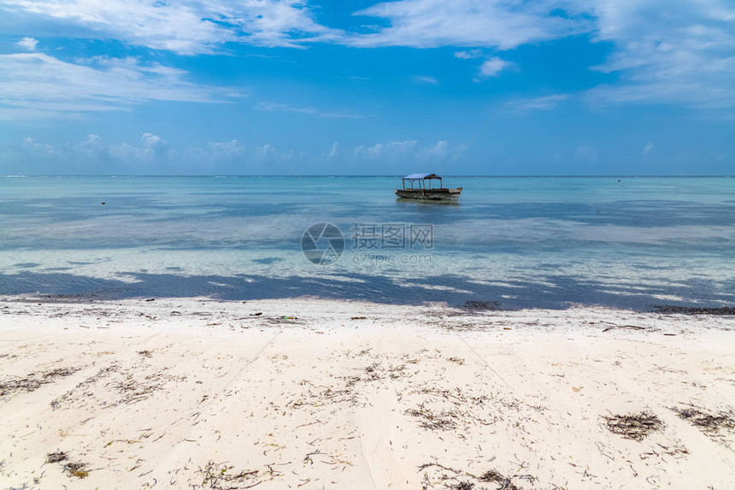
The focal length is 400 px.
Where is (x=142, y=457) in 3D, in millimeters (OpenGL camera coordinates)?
(-1955, -1848, -3502)

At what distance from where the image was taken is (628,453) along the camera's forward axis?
3602mm

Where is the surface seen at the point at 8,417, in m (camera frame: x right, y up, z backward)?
(-3.58, -1.72, -4.03)

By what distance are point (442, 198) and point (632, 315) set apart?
41379mm

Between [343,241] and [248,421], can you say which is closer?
[248,421]

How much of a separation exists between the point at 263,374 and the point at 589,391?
392 cm

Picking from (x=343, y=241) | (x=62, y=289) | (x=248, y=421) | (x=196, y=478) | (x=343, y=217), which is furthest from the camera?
(x=343, y=217)

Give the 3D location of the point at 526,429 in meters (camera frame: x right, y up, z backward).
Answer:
(1.54, -1.80, -3.92)

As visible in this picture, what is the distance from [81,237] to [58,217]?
13828mm

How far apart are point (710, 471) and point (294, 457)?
350 centimetres

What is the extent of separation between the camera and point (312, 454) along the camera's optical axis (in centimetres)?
356

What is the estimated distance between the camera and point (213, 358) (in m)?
5.69

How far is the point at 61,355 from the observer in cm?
568

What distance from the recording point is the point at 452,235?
24.0m

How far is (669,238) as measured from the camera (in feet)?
72.3

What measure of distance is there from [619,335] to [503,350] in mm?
2750

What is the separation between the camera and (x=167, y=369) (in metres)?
5.27

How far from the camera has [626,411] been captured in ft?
13.9

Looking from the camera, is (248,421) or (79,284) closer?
(248,421)

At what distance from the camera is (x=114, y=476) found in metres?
3.29

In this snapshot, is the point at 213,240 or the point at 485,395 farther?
the point at 213,240

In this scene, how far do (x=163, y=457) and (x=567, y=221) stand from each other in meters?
33.9

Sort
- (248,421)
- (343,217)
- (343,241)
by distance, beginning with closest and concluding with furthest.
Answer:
(248,421) → (343,241) → (343,217)
